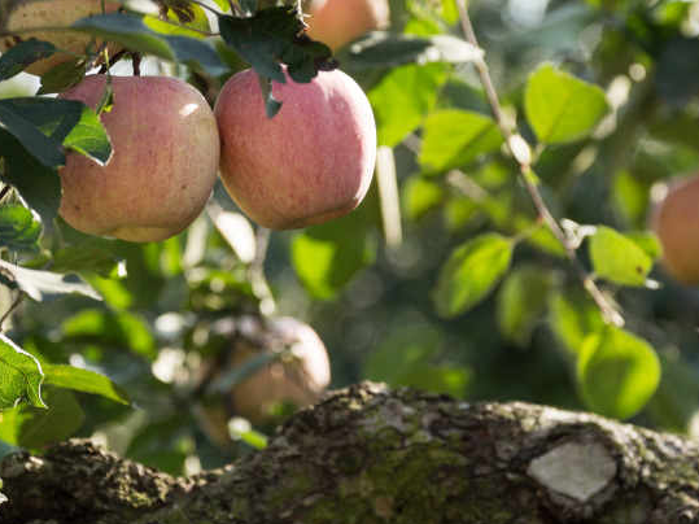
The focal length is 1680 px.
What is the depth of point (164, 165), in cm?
76.8
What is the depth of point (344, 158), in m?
0.812
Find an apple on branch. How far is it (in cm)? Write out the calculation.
Pixel: (143, 160)
Edge pixels: (110, 235), (175, 79)
Apparent size = √((175 - 110)² + (235 - 79)²) = 169 px
Actual size ≈ 7.8 cm
Distance from the camera = focal length × actual size / apparent size = 1680 × 7.8 / 169 = 77.5 cm
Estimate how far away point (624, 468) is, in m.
0.944
